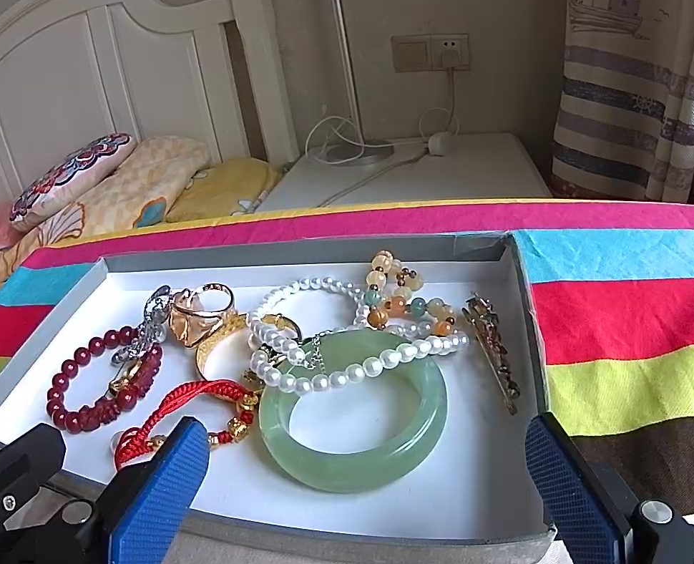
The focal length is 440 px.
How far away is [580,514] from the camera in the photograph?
0.231 ft

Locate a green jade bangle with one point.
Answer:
(359, 463)

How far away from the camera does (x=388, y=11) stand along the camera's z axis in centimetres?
84.6

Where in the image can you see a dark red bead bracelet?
[69,399]

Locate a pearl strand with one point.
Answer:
[359,373]

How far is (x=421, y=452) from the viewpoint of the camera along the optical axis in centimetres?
15.1

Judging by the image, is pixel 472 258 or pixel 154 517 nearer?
pixel 154 517

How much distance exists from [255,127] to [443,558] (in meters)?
1.057

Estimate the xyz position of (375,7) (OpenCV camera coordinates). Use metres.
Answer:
(0.057, -0.614, 0.846)

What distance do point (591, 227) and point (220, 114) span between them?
3.133ft

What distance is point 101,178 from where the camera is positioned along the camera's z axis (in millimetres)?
868

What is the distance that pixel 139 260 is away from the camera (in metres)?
0.295

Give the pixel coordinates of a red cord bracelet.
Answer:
(180, 399)

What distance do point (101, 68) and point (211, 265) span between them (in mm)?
1071

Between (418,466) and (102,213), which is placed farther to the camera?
(102,213)

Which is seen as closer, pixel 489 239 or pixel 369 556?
pixel 369 556

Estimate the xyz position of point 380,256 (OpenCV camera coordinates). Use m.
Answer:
(0.018, -0.013, 0.233)

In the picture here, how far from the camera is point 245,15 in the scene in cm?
84.4

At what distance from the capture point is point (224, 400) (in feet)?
0.658

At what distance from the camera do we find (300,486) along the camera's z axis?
0.158 m

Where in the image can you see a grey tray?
(366, 542)

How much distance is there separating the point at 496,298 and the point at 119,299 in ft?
0.854
